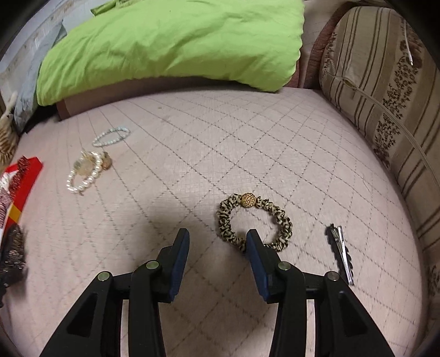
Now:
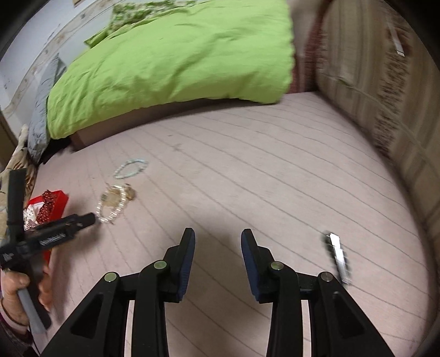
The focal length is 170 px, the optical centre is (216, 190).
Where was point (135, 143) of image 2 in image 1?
[121, 113]
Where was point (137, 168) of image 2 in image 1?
[118, 137]
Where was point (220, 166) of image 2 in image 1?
[212, 140]
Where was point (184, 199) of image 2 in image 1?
[167, 171]
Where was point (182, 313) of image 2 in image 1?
hidden
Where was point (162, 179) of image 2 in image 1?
[144, 148]
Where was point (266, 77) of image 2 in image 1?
[272, 62]
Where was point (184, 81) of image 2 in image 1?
[185, 53]
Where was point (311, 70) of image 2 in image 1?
[315, 68]
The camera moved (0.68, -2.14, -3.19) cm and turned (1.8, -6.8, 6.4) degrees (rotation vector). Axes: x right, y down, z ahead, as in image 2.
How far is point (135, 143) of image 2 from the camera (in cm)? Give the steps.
Same point in image 1: (121, 113)
Lens distortion: too large to triangulate
Depth by eye ≈ 33.6 cm
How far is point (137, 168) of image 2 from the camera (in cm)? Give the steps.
Same point in image 1: (118, 137)
Lens distortion: too large to triangulate
Depth by eye ≈ 27.7 cm
